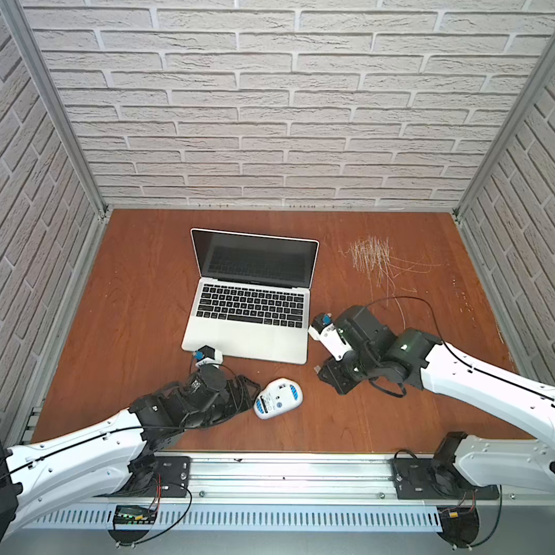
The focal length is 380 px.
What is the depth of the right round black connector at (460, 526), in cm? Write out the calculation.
Edges: (440, 526), (479, 526)
Actual size ≈ 7.4 cm
Apparent size = 479 − 440 = 39 px
Distance = focal length × actual size ÷ apparent size = 380 × 7.4 ÷ 39 = 72.1 cm
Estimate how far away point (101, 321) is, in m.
0.98
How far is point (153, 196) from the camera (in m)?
1.24
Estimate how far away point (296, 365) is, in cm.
90.3
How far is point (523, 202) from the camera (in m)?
0.98
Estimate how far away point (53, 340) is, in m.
0.99
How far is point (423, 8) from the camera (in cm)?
81.5
